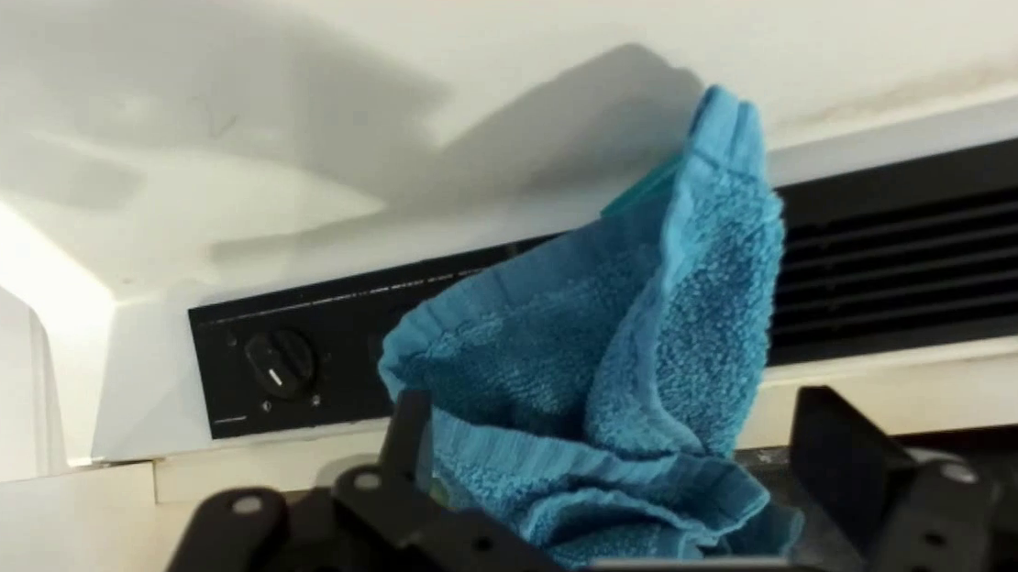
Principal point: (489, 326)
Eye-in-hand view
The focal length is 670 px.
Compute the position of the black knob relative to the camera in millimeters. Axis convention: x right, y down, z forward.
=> (-74, 9, 237)
